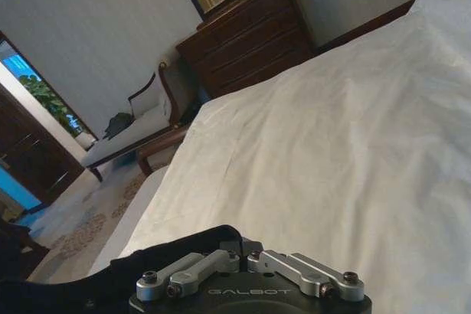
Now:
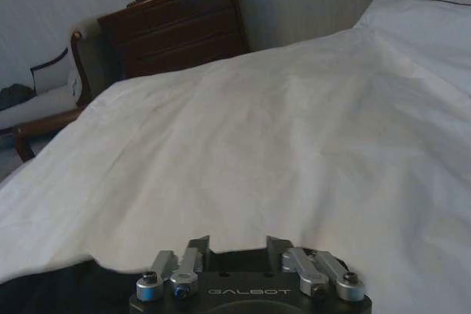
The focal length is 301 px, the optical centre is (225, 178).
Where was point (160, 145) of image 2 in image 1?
[255, 153]
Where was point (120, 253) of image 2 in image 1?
[247, 225]
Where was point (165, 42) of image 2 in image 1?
[234, 52]
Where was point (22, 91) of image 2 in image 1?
[124, 118]
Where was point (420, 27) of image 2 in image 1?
[460, 16]
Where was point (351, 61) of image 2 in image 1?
[400, 57]
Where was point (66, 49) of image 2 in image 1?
[153, 76]
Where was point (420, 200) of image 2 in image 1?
[432, 171]
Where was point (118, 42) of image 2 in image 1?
[194, 62]
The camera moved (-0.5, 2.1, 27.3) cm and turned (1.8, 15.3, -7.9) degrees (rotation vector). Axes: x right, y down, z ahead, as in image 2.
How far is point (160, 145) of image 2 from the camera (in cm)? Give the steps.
Match in image 1: (255, 153)
Lens distortion: small
Without the rotation = (255, 153) rotated by (-1.8, -15.3, 7.9) degrees = (177, 161)
Parallax in x = 177 - 160 = 17 px
Pixels from centre = 177 - 225 = -48 px
Depth = (focal length × move right - pixels from centre × move ahead) / parallax = (301 × (-0.5) - (-48) × 27.3) / 17 = (-150.5 - (-1310.4)) / 17 = 1159.9 / 17 = 68.2 cm
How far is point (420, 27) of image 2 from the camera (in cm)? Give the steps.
Match in image 1: (460, 16)
Lens distortion: small
Without the rotation = (460, 16) rotated by (-1.8, -15.3, 7.9) degrees = (364, 74)
Parallax in x = 364 - 420 = -56 px
Pixels from centre = 364 - 225 = 139 px
Depth = (focal length × move right - pixels from centre × move ahead) / parallax = (301 × (-0.5) - 139 × 27.3) / (-56) = (-150.5 - 3794.7) / (-56) = -3945.2 / (-56) = 70.5 cm
